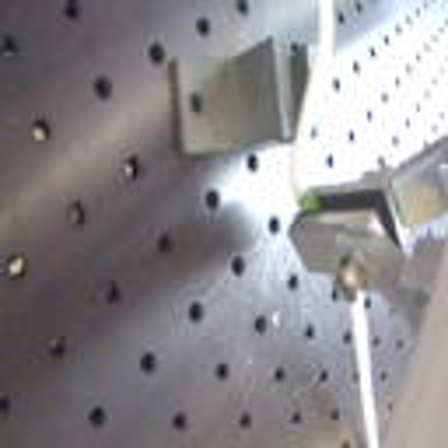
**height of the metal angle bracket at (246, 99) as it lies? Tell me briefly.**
It's 0.029 meters tall.

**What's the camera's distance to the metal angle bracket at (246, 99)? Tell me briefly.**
Looks like 0.146 meters.

